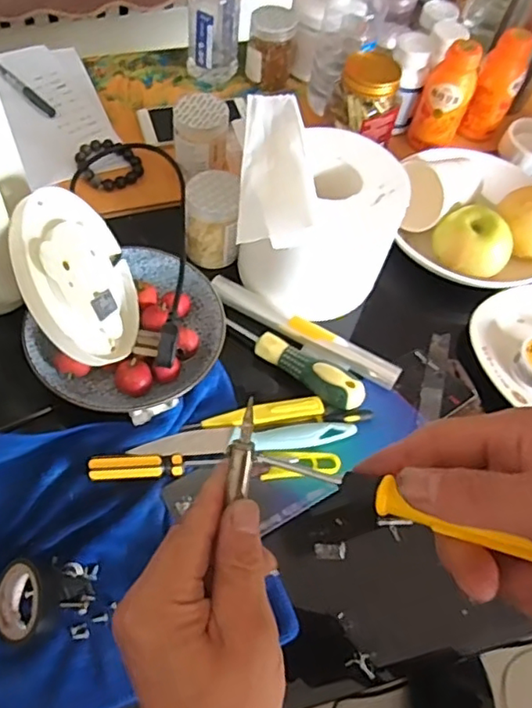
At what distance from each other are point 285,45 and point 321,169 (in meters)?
0.30

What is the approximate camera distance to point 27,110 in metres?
0.68

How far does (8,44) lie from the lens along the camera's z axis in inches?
44.14

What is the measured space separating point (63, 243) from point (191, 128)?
8.95 inches

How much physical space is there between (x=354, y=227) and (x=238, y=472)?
11.63 inches

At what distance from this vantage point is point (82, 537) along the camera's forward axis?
1.488 ft

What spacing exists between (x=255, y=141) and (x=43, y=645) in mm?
450

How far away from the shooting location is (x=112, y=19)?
3.868 ft

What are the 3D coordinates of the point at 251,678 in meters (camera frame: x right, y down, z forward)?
(-0.006, 0.138, 0.251)

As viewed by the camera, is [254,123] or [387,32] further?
[387,32]

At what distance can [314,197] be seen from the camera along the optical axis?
503mm

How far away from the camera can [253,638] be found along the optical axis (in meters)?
0.26

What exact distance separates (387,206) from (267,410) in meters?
0.21

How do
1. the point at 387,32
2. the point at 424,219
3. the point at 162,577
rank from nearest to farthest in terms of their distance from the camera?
1. the point at 162,577
2. the point at 424,219
3. the point at 387,32

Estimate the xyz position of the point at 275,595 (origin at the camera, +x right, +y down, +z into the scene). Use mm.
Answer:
(7, 184, 448)

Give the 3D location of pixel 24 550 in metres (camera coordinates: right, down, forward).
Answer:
(-0.184, 0.150, 0.436)

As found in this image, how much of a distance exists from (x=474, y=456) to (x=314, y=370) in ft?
0.92

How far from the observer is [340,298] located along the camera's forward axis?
59.0 centimetres

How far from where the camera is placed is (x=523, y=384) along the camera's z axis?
1.866ft

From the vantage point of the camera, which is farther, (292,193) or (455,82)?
(455,82)

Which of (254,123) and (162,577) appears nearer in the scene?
(162,577)

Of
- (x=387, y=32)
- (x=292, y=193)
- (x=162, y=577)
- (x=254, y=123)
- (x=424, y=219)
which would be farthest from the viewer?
(x=387, y=32)

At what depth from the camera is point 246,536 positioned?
0.29 metres
